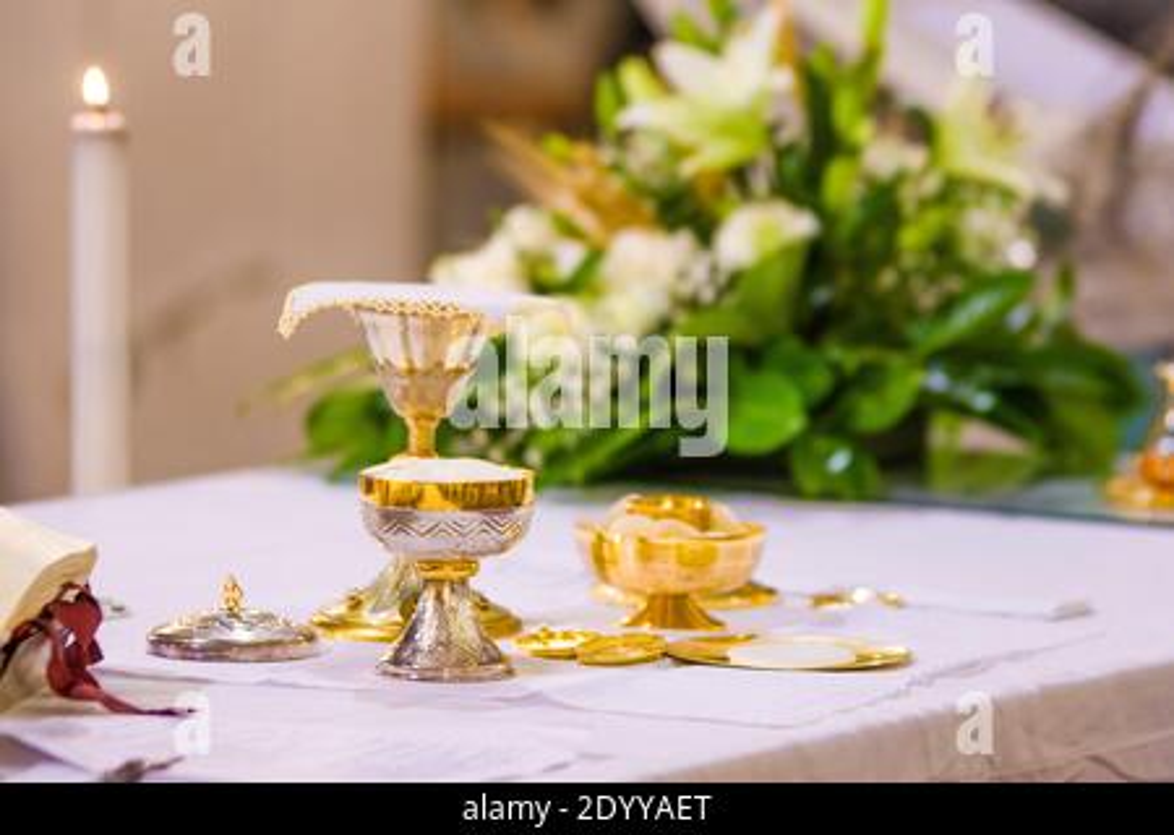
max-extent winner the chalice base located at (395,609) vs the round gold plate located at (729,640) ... The round gold plate
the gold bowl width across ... 0.11 meters
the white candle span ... 0.32 meters
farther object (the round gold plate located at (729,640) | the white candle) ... The white candle
